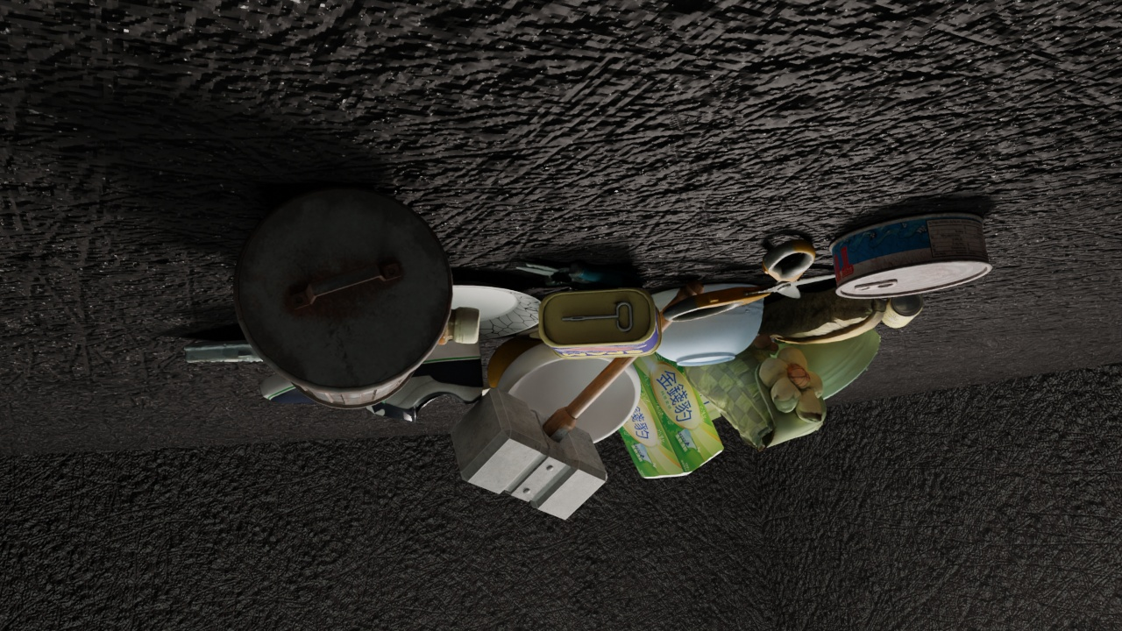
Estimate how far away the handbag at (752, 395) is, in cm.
98.1
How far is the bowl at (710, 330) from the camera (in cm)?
92.5
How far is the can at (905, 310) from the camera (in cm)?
99.5
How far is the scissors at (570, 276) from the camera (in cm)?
76.1
